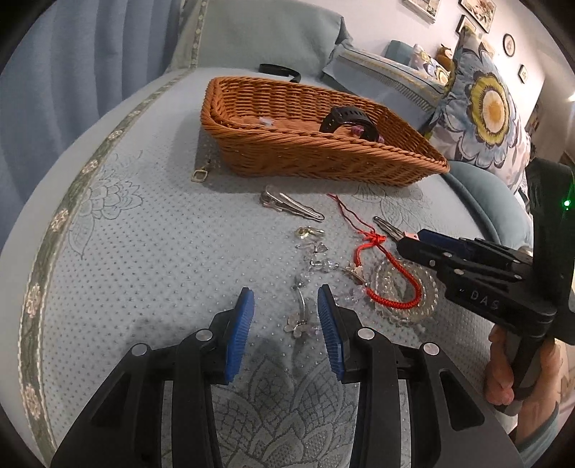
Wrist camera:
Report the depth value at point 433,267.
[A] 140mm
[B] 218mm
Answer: A
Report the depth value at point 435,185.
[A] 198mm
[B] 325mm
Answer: B
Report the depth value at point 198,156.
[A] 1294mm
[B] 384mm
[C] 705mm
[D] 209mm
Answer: D
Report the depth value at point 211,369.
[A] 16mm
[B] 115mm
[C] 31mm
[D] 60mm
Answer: D
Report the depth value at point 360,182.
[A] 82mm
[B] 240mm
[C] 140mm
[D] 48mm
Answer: B
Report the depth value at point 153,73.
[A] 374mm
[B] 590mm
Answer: B
